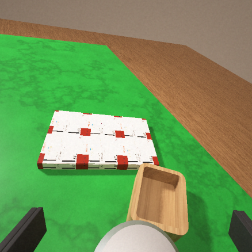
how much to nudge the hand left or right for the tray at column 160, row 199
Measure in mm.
Right: 32 millimeters

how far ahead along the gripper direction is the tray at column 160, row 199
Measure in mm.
145 millimeters

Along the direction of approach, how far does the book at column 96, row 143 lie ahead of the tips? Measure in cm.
20.7 centimeters

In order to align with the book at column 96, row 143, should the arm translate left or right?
Left

